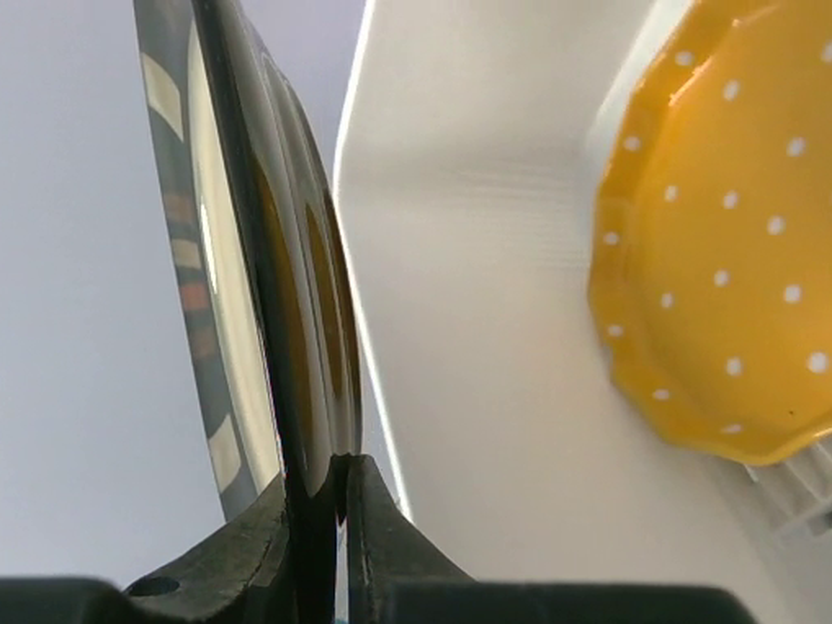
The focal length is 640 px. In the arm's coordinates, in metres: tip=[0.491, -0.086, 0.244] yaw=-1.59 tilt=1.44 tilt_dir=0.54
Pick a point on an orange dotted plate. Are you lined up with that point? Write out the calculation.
Orange dotted plate: pixel (728, 276)
Going straight down, the gripper lands: right of the image
Gap right in the image ≈ -0.056 m
Gap up in the image ≈ 0.075 m
Image right, in the arm's axes = (cos(yaw), sin(yaw)) = (cos(-1.59), sin(-1.59)) = (-0.019, -1.000)
Image up, in the arm's axes = (-sin(yaw), cos(yaw)) = (1.000, -0.019)
Move = gap right × image right + gap up × image up = -0.056 × (-0.019, -1.000) + 0.075 × (1.000, -0.019) = (0.076, 0.055) m
Target = tip + move = (0.491, -0.086) + (0.076, 0.055) = (0.567, -0.031) m
Distance to move = √(0.076² + 0.055²) = 0.094 m
Lined up (within 0.02 m)? 0.094 ≥ 0.02, so no
